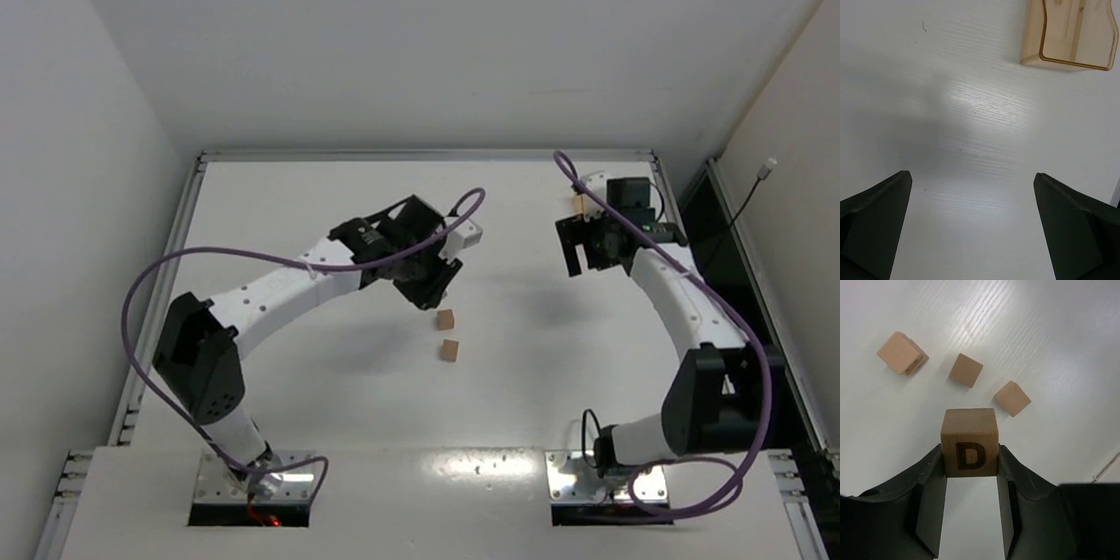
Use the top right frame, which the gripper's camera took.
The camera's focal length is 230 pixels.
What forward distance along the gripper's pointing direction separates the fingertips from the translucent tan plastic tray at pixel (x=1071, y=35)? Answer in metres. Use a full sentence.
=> The fingertips would draw even with the translucent tan plastic tray at pixel (x=1071, y=35) after a forward move of 0.202 meters.
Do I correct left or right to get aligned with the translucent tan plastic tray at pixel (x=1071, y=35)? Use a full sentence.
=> With respect to the fingers, the translucent tan plastic tray at pixel (x=1071, y=35) is located on the right.
